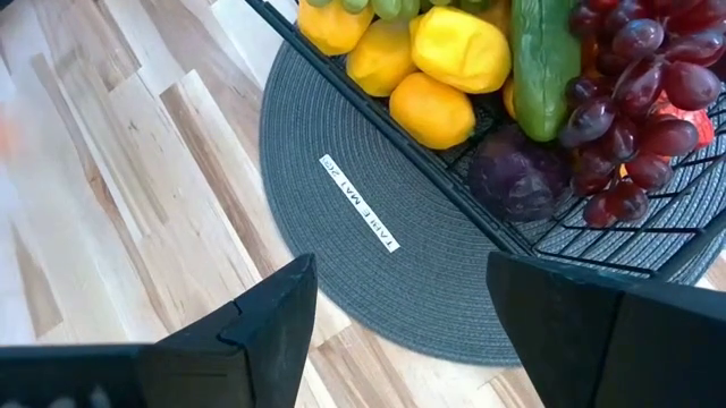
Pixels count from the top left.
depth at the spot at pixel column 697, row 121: 19 cm
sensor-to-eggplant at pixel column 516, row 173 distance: 22 cm
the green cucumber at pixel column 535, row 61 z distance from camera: 20 cm
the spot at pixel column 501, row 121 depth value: 28 cm
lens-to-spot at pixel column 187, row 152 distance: 33 cm
